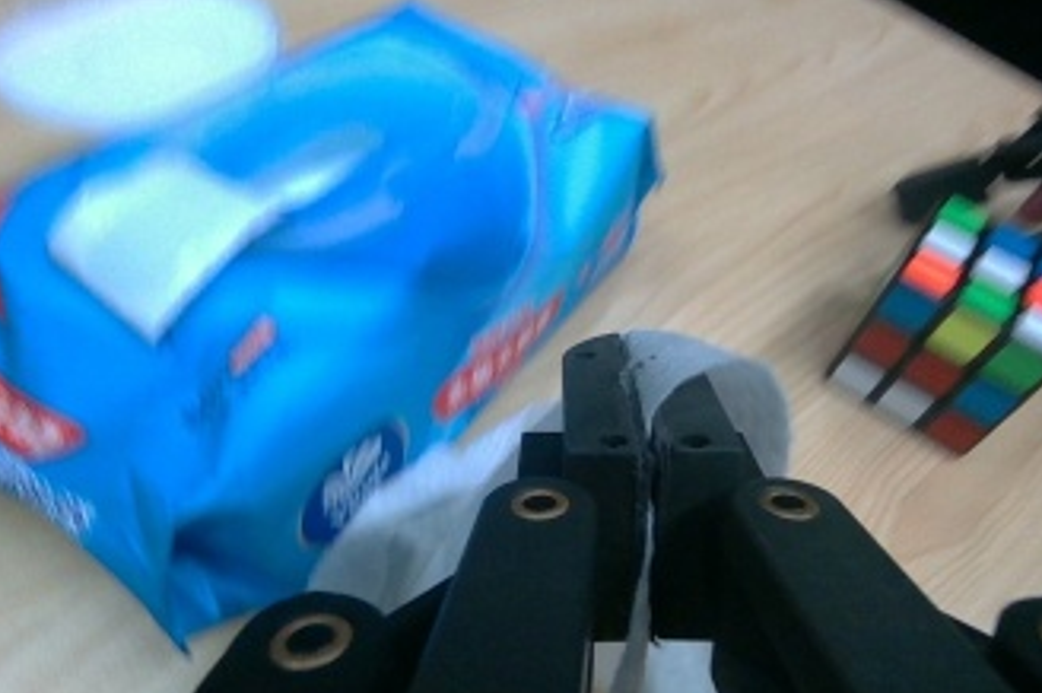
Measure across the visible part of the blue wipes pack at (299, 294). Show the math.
Physical size ≈ 12.0 cm
Endpoints: (136, 132), (442, 437)
Size in the image = √((442 - 136)² + (437 - 132)²) = 432 px
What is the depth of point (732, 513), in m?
0.07
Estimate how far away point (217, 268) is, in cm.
15.2
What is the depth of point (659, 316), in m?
0.27
